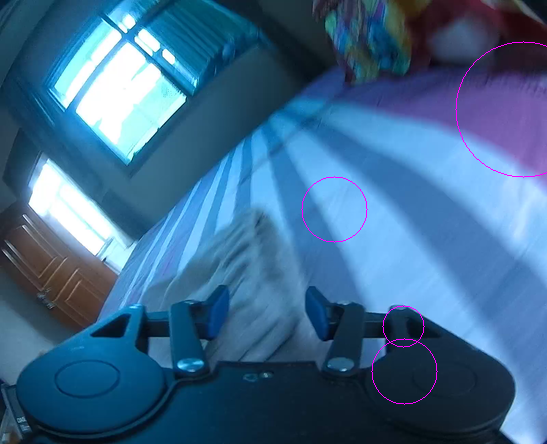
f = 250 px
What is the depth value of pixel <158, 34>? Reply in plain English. The z-distance from the camera to pixel <158, 34> is 1.51 metres.
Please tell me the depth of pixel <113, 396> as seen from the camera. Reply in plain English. Pixel <113, 396> lies at roughly 0.04 metres from the camera.
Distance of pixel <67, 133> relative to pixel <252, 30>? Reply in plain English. The actual distance between pixel <252, 30> and pixel <67, 133> is close to 1.70 metres.
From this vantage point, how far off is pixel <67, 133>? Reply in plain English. Measured from the camera, pixel <67, 133> is 1.49 metres away.
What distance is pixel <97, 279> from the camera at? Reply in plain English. Relative to the camera, pixel <97, 279> sits at a depth of 2.15 metres.
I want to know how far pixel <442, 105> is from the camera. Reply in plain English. Looking through the camera, pixel <442, 105> is about 0.25 metres away.
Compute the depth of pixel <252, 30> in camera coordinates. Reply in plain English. The distance between the lens and pixel <252, 30> is 1.48 metres.
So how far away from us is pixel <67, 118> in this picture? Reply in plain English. Along the camera's viewing axis, pixel <67, 118> is 1.48 metres out.
